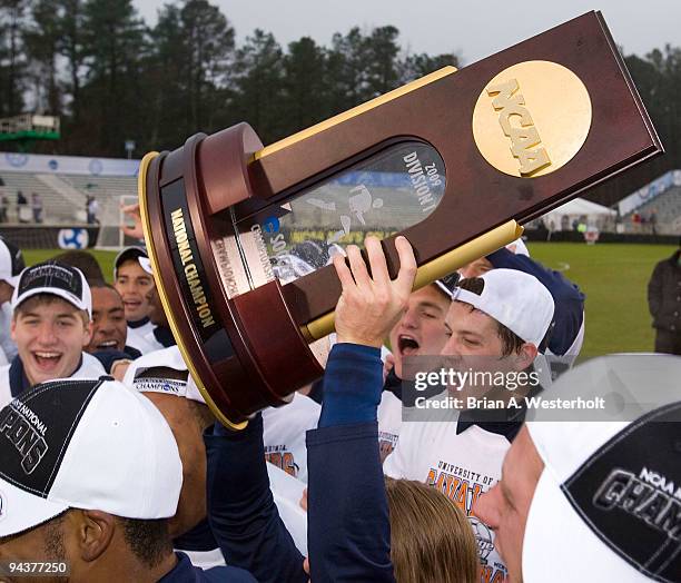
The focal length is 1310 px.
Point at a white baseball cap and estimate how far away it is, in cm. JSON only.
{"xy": [513, 303], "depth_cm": 245.4}
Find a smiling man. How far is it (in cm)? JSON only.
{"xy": [135, 294], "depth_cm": 429.0}
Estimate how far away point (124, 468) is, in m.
1.876
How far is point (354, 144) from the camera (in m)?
1.781
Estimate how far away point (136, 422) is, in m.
1.905
